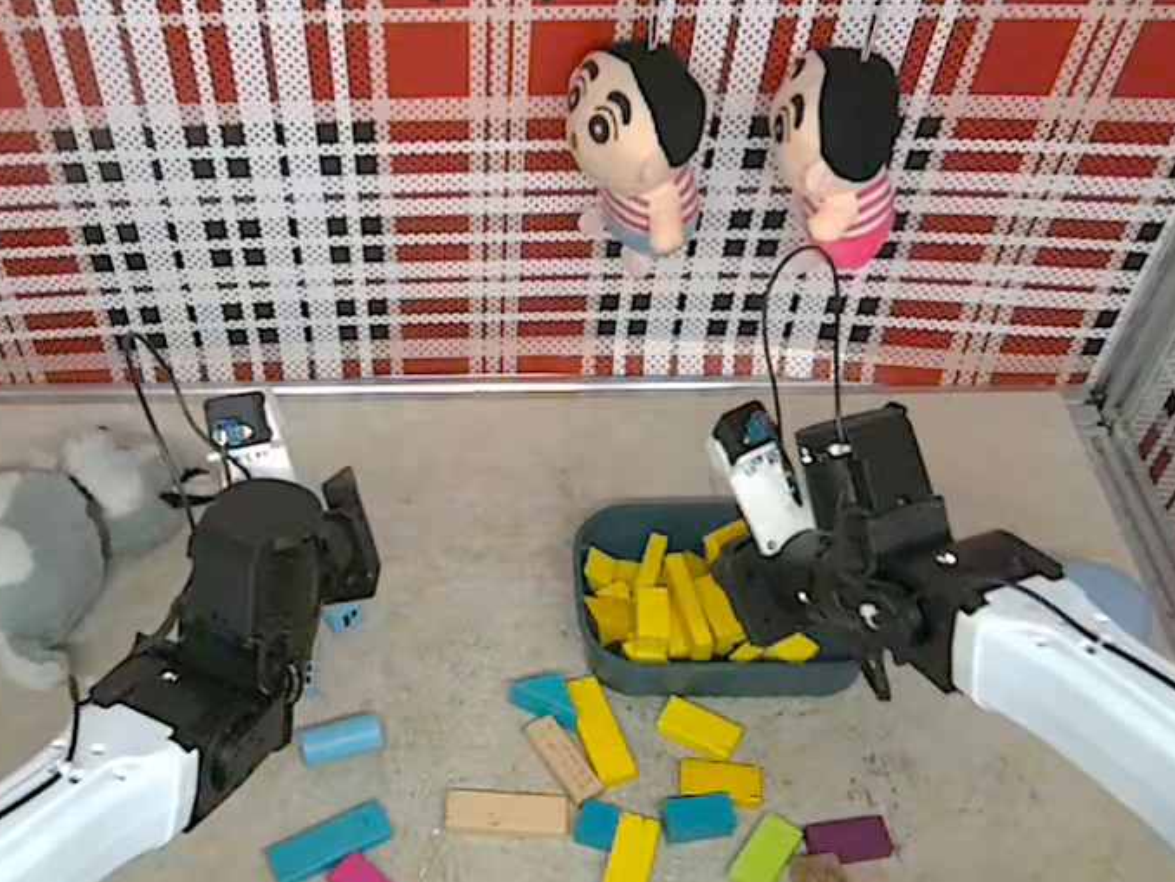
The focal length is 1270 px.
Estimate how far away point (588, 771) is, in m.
0.966
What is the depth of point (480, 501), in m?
1.146
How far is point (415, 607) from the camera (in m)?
1.078
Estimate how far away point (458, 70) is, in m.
1.018
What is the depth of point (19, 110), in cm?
104.3
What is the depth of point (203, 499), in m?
1.088
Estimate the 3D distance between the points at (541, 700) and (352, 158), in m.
0.487
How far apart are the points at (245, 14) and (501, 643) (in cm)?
53.7
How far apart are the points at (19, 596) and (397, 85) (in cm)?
50.6
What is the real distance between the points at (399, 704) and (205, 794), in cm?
40.4
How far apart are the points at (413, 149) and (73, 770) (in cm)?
68.5
